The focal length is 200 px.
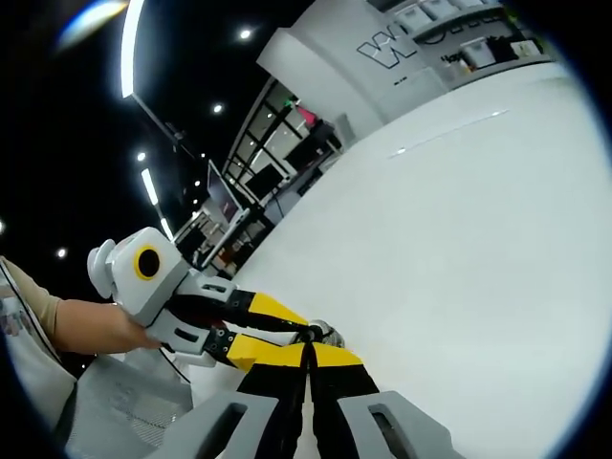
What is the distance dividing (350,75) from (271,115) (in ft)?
6.53

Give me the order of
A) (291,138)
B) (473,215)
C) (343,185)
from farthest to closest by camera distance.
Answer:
1. (291,138)
2. (343,185)
3. (473,215)

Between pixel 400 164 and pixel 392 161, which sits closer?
pixel 400 164

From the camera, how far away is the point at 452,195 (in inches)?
6.30

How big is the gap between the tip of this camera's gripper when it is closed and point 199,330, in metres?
0.09

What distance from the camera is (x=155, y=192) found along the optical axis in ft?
8.02

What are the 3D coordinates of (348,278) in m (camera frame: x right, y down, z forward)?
(0.040, 0.035, 0.195)

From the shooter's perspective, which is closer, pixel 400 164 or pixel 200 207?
pixel 400 164

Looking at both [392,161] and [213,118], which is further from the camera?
[213,118]

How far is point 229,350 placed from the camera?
0.12 metres

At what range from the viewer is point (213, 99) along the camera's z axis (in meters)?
2.16

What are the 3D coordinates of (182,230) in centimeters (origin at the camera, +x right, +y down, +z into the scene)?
(-298.0, -29.0, 411.2)

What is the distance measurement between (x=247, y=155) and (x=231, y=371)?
171.04 inches

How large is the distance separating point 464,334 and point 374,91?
7.014 ft

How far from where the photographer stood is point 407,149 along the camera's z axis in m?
0.35

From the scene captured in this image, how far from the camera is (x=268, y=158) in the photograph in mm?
3720

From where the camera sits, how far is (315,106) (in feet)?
5.86

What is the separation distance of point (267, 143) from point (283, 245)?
366.2cm

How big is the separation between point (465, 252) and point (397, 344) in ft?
0.26

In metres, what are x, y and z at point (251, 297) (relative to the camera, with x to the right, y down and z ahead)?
(-0.047, 0.045, 0.156)

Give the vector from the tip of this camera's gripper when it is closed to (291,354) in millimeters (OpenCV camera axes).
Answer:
(-12, -8, -38)

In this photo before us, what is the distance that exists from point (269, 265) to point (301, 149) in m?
2.72

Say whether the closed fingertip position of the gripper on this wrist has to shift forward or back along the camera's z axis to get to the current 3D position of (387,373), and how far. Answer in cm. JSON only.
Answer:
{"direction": "back", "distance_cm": 3.2}

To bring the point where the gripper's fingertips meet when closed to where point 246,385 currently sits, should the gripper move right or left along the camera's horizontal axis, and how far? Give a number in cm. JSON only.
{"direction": "left", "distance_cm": 2.7}

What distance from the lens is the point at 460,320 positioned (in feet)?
0.27

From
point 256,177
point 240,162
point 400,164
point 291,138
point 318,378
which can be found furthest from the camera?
point 240,162

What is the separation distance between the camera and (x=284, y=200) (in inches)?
80.75
